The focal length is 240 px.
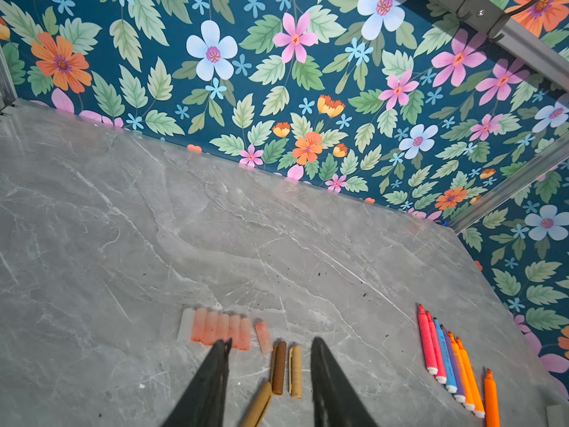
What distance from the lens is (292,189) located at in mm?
578

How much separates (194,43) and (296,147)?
28.0cm

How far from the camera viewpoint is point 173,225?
1.250 ft

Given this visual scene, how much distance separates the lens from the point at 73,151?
0.39 m

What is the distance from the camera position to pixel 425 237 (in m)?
0.70

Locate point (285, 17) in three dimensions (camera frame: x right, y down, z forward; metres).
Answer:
(0.001, -0.310, 0.409)

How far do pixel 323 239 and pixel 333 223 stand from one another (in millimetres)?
64

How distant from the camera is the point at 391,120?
1.842 ft

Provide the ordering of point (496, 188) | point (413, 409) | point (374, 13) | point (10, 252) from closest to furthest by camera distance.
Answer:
point (10, 252) → point (413, 409) → point (374, 13) → point (496, 188)

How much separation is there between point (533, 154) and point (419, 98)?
0.41m

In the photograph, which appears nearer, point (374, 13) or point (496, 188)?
point (374, 13)

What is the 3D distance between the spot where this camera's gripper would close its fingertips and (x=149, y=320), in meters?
0.26

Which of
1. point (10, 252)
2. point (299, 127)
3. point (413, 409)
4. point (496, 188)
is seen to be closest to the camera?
point (10, 252)

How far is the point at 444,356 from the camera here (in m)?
0.43

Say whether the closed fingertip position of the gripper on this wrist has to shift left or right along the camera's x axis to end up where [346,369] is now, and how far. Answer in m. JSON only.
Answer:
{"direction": "right", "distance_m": 0.097}

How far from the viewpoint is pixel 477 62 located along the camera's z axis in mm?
498

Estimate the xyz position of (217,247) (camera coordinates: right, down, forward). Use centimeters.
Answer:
(-11.3, 5.4, 39.1)

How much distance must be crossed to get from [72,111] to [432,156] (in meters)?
0.83

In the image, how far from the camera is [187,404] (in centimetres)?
6.2

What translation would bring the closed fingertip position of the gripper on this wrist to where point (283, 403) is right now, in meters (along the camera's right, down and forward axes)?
(0.004, 0.170, 0.202)

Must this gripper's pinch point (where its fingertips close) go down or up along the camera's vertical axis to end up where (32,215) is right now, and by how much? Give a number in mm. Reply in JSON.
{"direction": "up", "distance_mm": 49}

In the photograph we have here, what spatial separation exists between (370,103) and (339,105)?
2.63 inches

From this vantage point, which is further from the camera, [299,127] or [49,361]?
[299,127]

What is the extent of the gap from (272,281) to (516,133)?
698 mm

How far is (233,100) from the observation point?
1.597 feet

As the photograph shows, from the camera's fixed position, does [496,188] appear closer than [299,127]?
No

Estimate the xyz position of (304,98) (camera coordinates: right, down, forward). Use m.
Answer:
(0.040, -0.224, 0.503)
